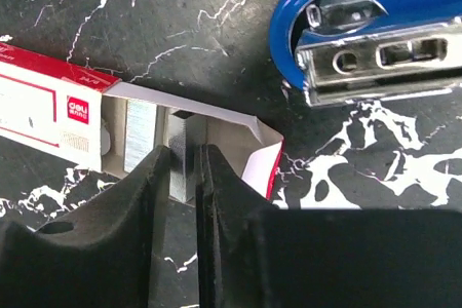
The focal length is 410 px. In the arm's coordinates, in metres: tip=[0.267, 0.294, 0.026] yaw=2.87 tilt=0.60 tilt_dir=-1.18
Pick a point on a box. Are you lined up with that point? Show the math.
Box: at (41, 102)
Spot straight below the gripper: (183, 151)
Error right in the image ≈ -0.058 m
Error up in the image ≈ 0.013 m
Image right, in the arm's axes = (cos(yaw), sin(yaw)) = (cos(2.87), sin(2.87)) = (-0.963, 0.268)
Image up, in the arm's axes = (-sin(yaw), cos(yaw)) = (-0.268, -0.963)
Move = error right × image right + error up × image up = -0.058 × (-0.963, 0.268) + 0.013 × (-0.268, -0.963) = (0.052, -0.028) m
New position = tip + move = (0.267, 0.294) + (0.052, -0.028) = (0.319, 0.266) m
Distance to move = √(0.052² + (-0.028)²) = 0.059 m
Lined up (within 0.02 m)? 0.059 ≥ 0.02, so no
